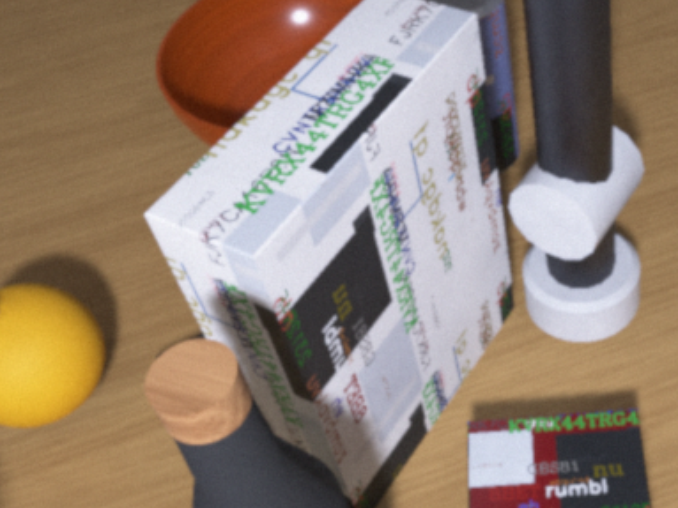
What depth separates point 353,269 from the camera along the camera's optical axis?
18.18 inches

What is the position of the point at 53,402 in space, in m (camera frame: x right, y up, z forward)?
(-0.155, -0.083, 0.607)

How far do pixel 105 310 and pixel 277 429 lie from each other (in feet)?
0.72

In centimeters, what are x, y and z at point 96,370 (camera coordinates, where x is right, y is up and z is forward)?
(-13.6, -6.7, 62.5)

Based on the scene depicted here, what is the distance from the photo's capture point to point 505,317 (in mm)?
623

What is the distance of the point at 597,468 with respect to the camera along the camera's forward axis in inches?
20.14

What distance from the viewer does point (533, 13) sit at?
0.46m

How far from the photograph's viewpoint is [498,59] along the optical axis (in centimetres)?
64.3

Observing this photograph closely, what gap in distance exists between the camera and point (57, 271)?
73.3cm

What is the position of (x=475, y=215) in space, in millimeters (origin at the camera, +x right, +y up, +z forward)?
(71, 20, 544)

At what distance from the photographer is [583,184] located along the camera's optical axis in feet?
1.72

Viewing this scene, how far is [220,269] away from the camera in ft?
1.40

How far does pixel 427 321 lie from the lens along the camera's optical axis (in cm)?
53.8
